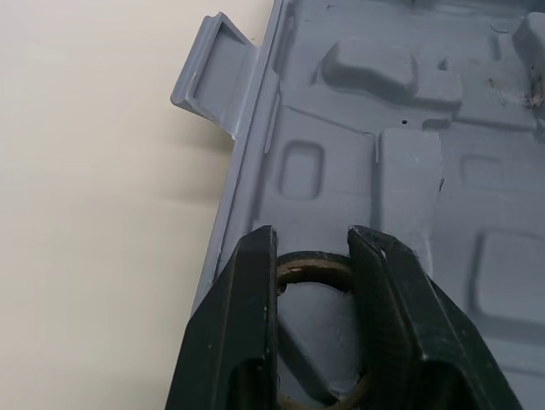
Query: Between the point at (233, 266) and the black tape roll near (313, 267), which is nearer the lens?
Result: Out of the black tape roll near (313, 267) and the point at (233, 266), closest to the camera is the point at (233, 266).
